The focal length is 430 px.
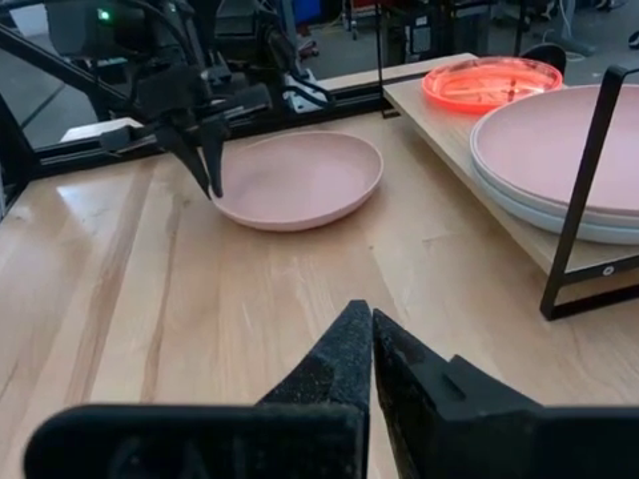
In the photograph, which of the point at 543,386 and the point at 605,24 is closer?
the point at 543,386

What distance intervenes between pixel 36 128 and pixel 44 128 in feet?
0.249

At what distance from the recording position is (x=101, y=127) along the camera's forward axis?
71.5 centimetres

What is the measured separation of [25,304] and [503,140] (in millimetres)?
451

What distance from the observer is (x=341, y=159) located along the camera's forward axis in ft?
1.735

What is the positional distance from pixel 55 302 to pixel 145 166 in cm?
25.3

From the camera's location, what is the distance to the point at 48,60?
53.2 centimetres

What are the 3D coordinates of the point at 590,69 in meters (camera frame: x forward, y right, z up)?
(2.705, 1.708, 1.070)

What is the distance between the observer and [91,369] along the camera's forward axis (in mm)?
324

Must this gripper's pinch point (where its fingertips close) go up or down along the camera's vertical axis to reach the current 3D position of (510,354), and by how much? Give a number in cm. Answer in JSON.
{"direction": "down", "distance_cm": 5.8}

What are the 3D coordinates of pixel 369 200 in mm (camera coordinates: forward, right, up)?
(454, 52, 41)

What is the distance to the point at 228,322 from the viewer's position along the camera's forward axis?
13.57 inches

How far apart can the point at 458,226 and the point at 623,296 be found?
5.49 inches

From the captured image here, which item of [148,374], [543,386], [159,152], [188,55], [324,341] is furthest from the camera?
[159,152]

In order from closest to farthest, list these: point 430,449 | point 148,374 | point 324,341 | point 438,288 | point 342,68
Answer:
point 430,449, point 324,341, point 148,374, point 438,288, point 342,68

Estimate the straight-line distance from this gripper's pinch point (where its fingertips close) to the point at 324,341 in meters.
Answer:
0.029

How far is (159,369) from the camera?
316 mm

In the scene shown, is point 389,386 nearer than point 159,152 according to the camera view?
Yes

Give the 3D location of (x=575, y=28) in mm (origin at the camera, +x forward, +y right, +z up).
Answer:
(3363, 2008, 1654)

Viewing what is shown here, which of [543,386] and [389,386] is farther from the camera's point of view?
[543,386]

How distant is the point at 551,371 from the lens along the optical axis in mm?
275

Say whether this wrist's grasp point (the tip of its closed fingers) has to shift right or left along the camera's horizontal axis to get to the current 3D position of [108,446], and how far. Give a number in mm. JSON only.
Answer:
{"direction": "left", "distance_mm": 29}

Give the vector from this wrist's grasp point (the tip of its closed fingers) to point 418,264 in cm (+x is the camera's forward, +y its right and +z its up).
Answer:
(26.1, 7.4, -0.2)

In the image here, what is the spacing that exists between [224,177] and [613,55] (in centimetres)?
331.9

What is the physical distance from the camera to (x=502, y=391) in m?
0.063

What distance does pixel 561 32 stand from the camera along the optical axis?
126.74 inches

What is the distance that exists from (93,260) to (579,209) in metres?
0.423
